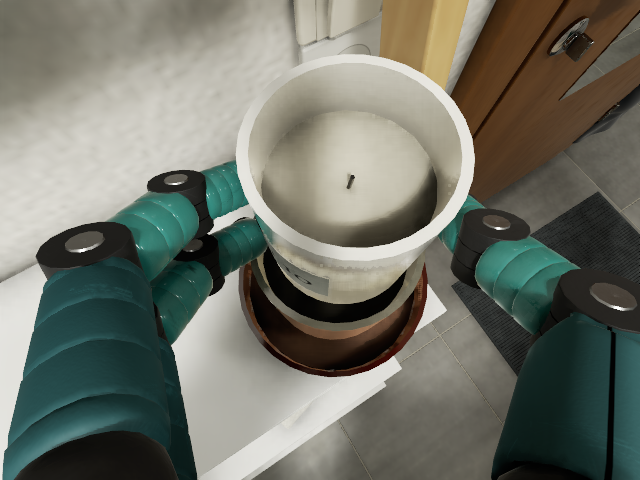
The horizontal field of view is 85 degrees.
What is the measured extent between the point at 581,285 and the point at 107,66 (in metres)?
0.246

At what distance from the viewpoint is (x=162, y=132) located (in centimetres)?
26.5

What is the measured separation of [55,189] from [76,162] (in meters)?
0.030

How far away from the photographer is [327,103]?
4.40 inches

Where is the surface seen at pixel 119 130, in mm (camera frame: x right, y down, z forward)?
(-139, -76, 243)

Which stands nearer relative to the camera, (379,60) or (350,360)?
(379,60)

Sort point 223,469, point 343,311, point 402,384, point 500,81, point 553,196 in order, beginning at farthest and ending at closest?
1. point 553,196
2. point 402,384
3. point 223,469
4. point 500,81
5. point 343,311

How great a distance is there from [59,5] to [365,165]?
0.173 metres

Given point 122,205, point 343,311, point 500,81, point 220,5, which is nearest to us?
point 343,311

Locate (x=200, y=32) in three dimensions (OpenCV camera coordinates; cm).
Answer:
(-7.4, -12.8, 21.6)

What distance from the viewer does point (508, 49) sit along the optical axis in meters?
0.406

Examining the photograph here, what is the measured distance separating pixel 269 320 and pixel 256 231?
123mm

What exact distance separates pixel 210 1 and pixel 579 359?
240mm

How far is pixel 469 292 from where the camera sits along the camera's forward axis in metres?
1.293

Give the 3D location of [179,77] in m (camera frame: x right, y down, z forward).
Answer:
(-0.094, -0.108, 0.234)

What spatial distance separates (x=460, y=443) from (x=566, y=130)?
1043mm

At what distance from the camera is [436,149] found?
104 mm

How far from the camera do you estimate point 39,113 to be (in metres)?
0.204

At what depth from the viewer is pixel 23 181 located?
0.771 feet

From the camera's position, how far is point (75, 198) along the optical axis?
0.893 feet

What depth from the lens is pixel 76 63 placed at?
0.192m

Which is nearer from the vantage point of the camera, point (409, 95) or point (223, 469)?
point (409, 95)

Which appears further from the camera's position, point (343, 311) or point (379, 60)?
point (343, 311)
